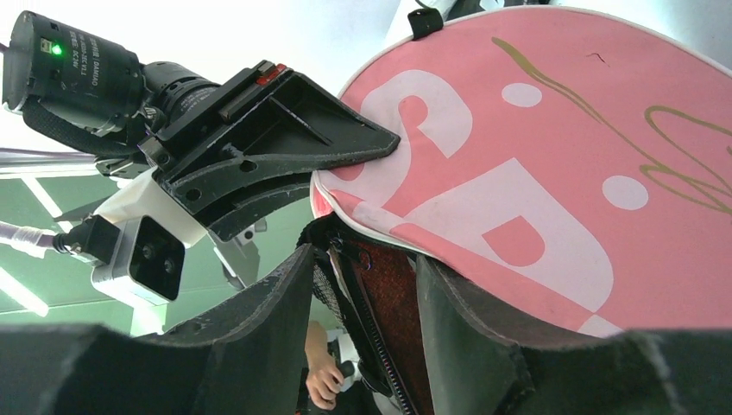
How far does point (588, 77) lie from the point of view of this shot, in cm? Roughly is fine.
Its depth is about 20 cm.

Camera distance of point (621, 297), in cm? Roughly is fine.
I'd estimate 14 cm.

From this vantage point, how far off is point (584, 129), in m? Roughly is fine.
Roughly 0.18 m.

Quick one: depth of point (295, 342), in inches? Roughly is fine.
Its depth is about 4 in.

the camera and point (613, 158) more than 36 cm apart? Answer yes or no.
no

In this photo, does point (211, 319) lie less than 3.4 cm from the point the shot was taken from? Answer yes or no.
no

